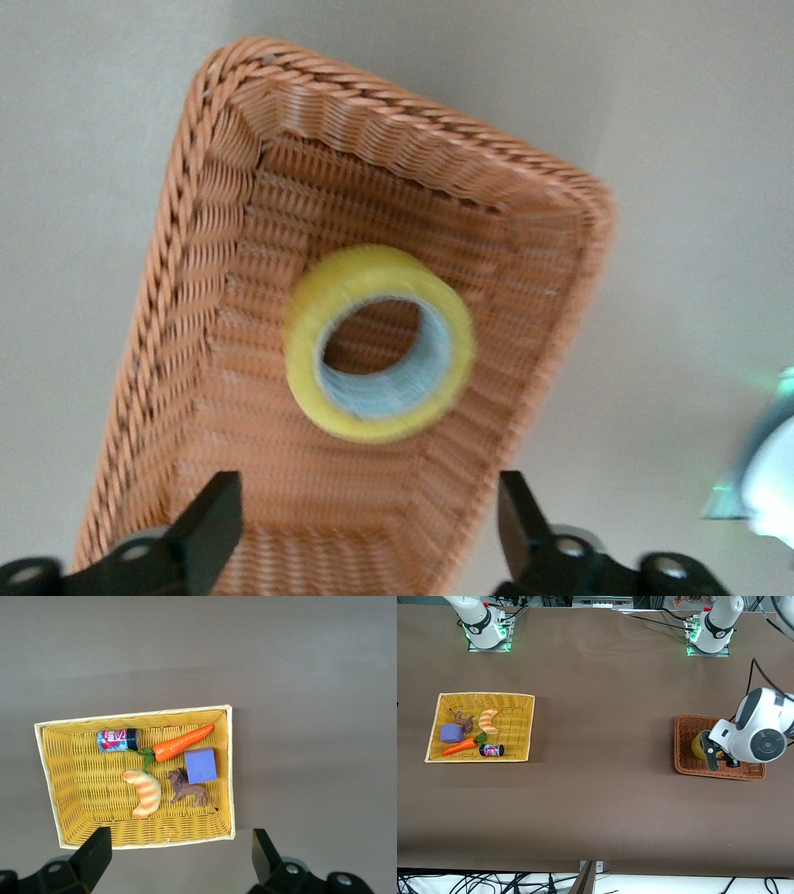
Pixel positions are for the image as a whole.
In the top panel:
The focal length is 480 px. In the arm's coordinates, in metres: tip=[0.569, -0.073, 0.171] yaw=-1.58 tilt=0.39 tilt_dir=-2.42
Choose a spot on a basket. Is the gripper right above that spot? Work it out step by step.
Basket: at (409, 118)
Where the gripper would land: (317, 310)
Gap right in the image: about 0.047 m
Gap up in the image: about 0.116 m
Image right, in the arm's axes = (cos(yaw), sin(yaw)) = (cos(-1.58), sin(-1.58)) = (-0.009, -1.000)
Image up, in the arm's axes = (-sin(yaw), cos(yaw)) = (1.000, -0.009)
Move = gap right * image right + gap up * image up = 0.047 * (-0.009, -1.000) + 0.116 * (1.000, -0.009) = (0.116, -0.048) m
Target = tip + move = (0.569, -0.073) + (0.116, -0.048) = (0.685, -0.121) m
Distance to move = sqrt(0.116^2 + (-0.048)^2) = 0.126 m
Lined up (within 0.02 m)? 0.126 >= 0.02, so no
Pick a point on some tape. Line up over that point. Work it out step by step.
Tape: at (372, 429)
Where the gripper would land: (317, 310)
Gap right in the image: about 0.023 m
Gap up in the image: about -0.058 m
Image right, in the arm's axes = (cos(yaw), sin(yaw)) = (cos(-1.58), sin(-1.58)) = (-0.009, -1.000)
Image up, in the arm's axes = (-sin(yaw), cos(yaw)) = (1.000, -0.009)
Move = gap right * image right + gap up * image up = 0.023 * (-0.009, -1.000) + (-0.058) * (1.000, -0.009) = (-0.058, -0.022) m
Target = tip + move = (0.569, -0.073) + (-0.058, -0.022) = (0.511, -0.095) m
Distance to move = sqrt((-0.058)^2 + (-0.022)^2) = 0.062 m
Lined up already (within 0.02 m)? 0.062 >= 0.02, so no
